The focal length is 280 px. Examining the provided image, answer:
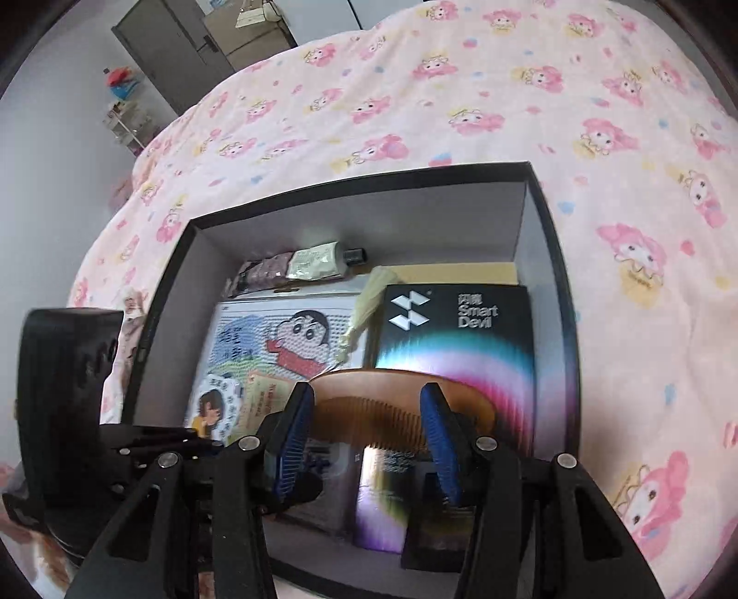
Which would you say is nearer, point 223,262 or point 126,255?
point 223,262

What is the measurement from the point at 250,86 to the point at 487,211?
76.3 centimetres

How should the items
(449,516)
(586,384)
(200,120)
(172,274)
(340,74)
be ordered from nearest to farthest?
1. (449,516)
2. (586,384)
3. (172,274)
4. (340,74)
5. (200,120)

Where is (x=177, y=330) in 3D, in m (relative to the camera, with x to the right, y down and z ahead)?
(-0.175, 0.015, 0.223)

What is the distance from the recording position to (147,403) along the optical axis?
18.4 cm

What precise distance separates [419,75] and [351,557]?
25.60 inches

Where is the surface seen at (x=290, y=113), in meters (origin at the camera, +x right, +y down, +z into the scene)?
(-0.166, -0.446, 0.496)

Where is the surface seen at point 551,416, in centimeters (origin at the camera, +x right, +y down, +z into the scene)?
(9.2, 5.0, 11.2)

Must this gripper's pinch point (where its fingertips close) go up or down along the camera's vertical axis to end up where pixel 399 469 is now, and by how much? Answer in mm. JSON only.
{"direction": "down", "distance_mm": 55}

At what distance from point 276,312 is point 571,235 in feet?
0.879

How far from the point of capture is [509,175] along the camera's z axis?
0.145 metres

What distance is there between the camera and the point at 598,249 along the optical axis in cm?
17.9

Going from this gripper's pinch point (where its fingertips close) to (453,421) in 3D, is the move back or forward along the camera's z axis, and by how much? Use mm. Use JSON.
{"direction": "back", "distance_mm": 41}

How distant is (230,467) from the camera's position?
6.4cm

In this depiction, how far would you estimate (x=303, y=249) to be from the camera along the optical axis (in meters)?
0.249

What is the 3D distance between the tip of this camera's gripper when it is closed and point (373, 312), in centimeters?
7.9

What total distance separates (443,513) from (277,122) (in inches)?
27.05

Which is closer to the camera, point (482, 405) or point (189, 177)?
point (482, 405)

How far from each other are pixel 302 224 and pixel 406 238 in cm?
8.4

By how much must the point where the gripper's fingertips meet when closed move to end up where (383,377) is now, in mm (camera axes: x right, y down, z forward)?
(10, 1, 41)

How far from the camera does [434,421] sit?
96 millimetres

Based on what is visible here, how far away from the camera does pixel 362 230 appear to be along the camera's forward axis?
0.215 meters

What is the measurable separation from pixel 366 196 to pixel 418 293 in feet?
0.248

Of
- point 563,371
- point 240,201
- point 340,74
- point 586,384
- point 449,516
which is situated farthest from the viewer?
point 340,74

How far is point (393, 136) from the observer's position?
13.31 inches

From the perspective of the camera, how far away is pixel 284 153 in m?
0.390

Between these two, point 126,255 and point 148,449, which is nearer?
point 148,449
